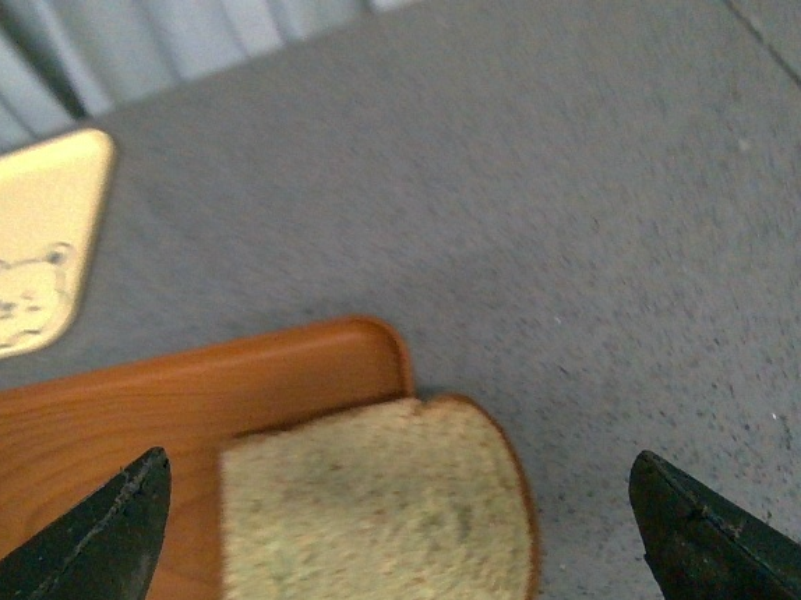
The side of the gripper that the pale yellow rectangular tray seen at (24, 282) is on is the left.
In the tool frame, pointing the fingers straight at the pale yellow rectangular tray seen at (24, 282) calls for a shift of 0.265 m left and 0.104 m down.
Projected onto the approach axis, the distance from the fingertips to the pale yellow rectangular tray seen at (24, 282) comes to 0.315 m.
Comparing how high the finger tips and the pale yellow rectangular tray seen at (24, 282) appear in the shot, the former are lower.
